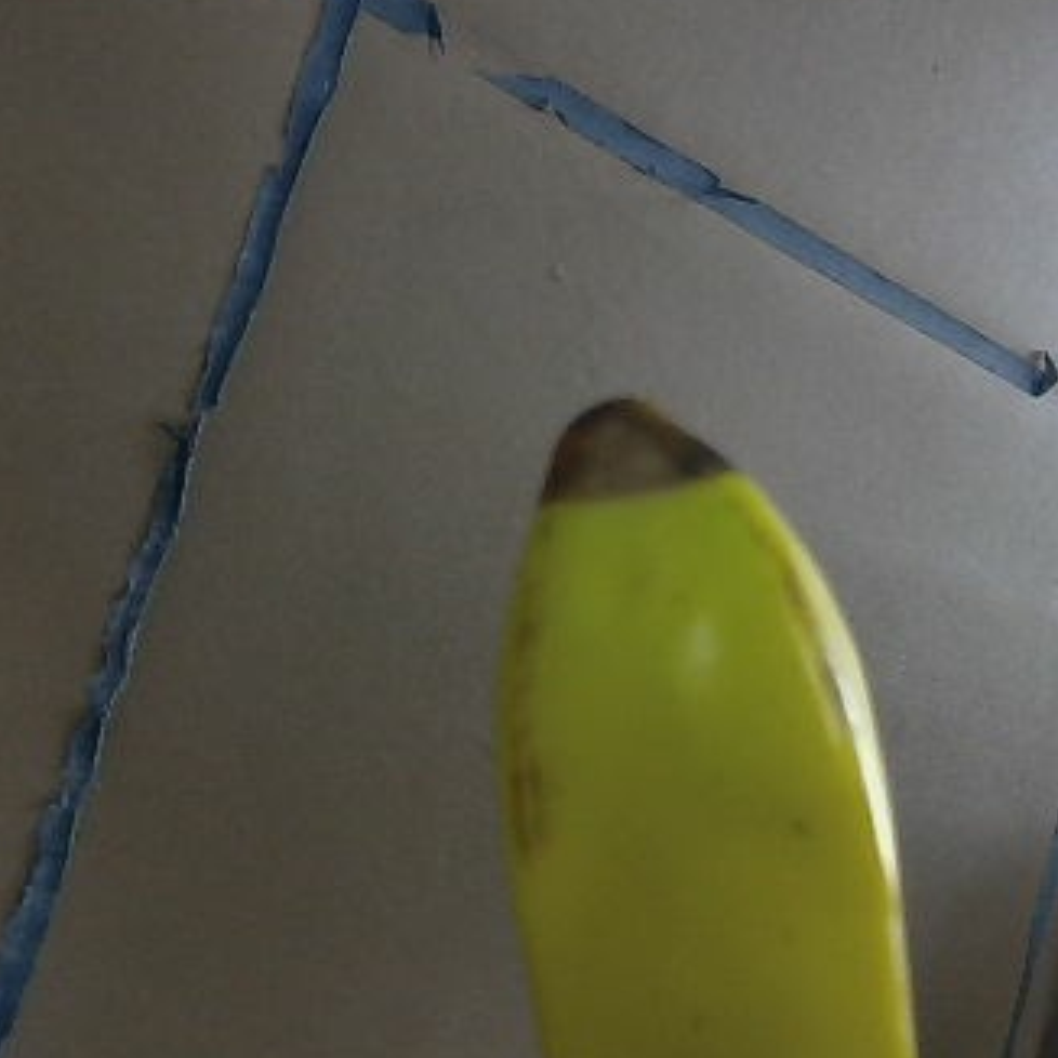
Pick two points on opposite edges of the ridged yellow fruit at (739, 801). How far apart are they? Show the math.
Actual size ≈ 4.1 cm
Opposite edges: (506, 827), (884, 785)
Size in the image = sqrt((884 - 506)^2 + (827 - 785)^2) = 380 px
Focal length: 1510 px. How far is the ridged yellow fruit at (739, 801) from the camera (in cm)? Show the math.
Depth = focal length * actual size / size in the image = 1510 * 4.1 / 380 = 16.3 cm
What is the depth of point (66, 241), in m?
0.304
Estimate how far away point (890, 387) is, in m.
0.488
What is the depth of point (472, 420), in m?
0.376
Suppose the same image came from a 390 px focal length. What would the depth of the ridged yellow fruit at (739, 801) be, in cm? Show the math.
Depth = focal length * actual size / size in the image = 390 * 4.1 / 380 = 4.2 cm
